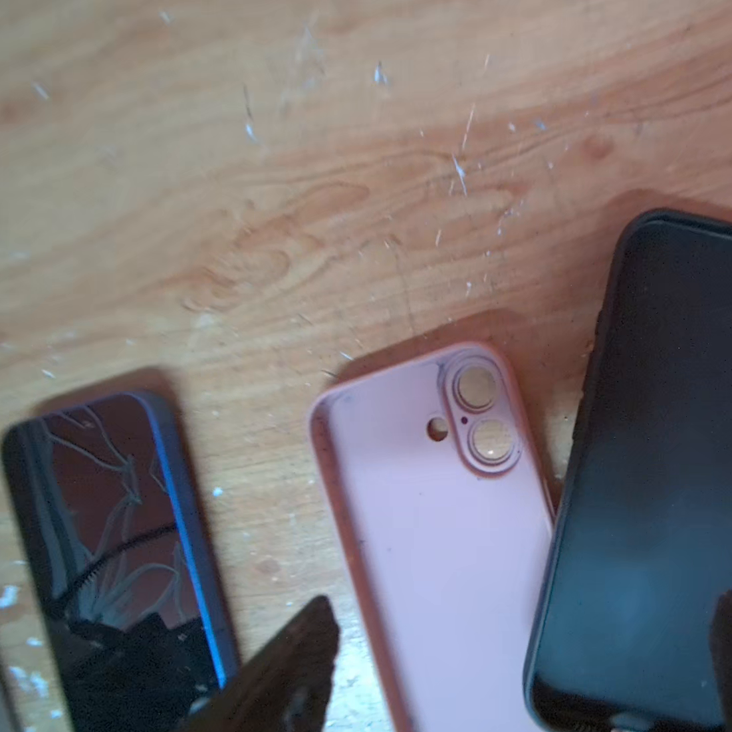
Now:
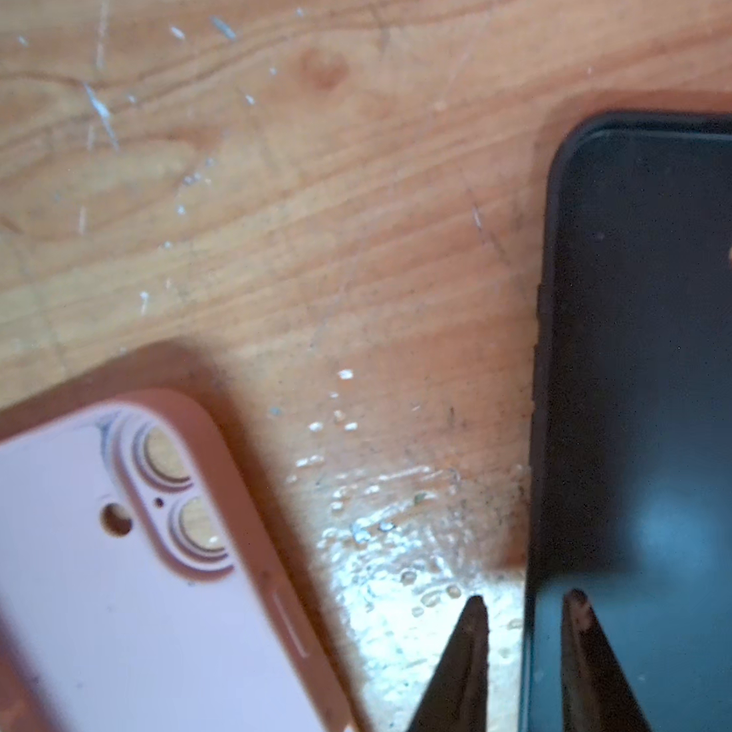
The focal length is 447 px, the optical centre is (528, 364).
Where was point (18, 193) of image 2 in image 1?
[404, 220]
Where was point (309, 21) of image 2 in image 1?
[592, 119]
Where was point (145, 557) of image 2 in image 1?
[452, 458]
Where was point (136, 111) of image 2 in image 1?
[481, 172]
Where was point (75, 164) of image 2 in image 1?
[440, 203]
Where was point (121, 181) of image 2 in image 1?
[465, 213]
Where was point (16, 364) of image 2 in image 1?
[384, 325]
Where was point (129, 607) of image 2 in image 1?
[432, 494]
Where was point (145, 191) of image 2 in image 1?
[479, 220]
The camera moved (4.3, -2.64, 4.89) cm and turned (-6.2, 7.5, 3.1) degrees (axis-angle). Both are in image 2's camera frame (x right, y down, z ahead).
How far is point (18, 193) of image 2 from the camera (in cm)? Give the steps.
In image 1: (404, 220)
Lens distortion: small, but non-square pixels can throw off triangulation
Depth ≈ 9.5 cm
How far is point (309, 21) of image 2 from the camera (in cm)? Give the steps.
In image 1: (592, 119)
Lens distortion: small, but non-square pixels can throw off triangulation
Depth ≈ 9.1 cm
